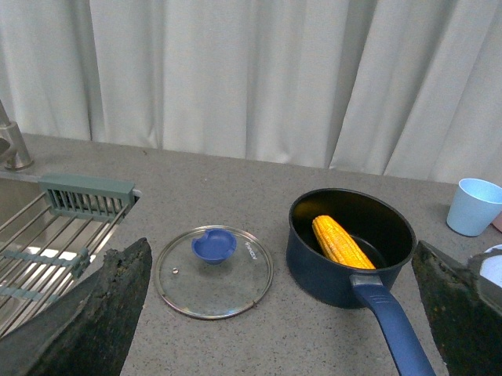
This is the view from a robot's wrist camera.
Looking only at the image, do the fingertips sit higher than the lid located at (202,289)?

yes

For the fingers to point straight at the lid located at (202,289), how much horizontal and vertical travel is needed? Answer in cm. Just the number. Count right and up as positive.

-7, -26

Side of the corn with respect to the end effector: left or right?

right

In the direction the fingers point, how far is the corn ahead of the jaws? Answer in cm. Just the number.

25

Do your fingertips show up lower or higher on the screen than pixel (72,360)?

higher

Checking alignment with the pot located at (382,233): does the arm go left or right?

right

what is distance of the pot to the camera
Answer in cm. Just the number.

48

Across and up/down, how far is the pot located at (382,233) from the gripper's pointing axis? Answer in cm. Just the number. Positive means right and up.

19, -22

